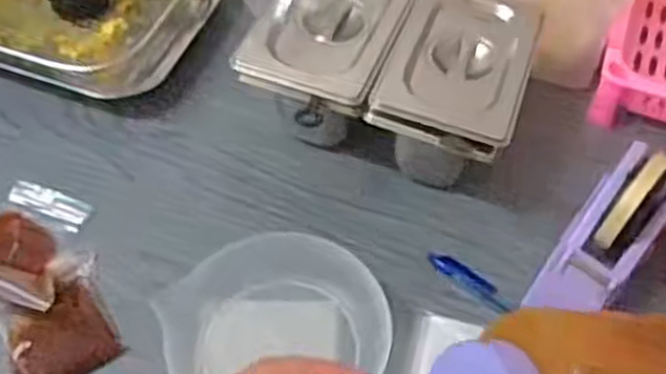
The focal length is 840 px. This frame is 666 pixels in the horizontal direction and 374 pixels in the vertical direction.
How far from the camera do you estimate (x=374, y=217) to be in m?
0.729

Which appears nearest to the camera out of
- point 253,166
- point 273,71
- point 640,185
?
point 640,185

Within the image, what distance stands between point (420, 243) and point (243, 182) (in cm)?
16.6

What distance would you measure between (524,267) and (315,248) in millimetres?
186

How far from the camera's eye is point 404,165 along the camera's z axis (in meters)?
0.728

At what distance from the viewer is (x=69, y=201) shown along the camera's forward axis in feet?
2.385

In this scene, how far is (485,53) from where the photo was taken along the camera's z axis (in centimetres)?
69.9

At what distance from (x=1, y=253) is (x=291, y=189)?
237mm

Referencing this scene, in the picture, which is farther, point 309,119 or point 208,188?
point 208,188

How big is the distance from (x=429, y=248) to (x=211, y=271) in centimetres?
18.6

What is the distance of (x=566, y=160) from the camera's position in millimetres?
802

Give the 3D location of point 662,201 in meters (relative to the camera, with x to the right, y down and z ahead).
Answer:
(0.257, 0.011, 0.639)

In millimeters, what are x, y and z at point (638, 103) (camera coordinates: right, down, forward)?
(283, -77, 757)

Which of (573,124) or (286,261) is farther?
(573,124)

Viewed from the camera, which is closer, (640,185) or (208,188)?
(640,185)

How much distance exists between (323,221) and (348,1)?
19.0cm

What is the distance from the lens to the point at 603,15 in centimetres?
78.1

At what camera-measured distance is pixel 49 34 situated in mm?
827

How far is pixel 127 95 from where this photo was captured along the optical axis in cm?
78.8

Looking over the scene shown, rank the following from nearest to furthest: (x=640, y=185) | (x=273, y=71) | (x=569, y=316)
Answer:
(x=569, y=316) → (x=640, y=185) → (x=273, y=71)

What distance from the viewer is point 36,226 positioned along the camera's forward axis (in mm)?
712

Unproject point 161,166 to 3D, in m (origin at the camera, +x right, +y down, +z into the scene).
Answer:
(-0.150, -0.018, 0.749)

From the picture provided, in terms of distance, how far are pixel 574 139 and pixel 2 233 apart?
51.6cm
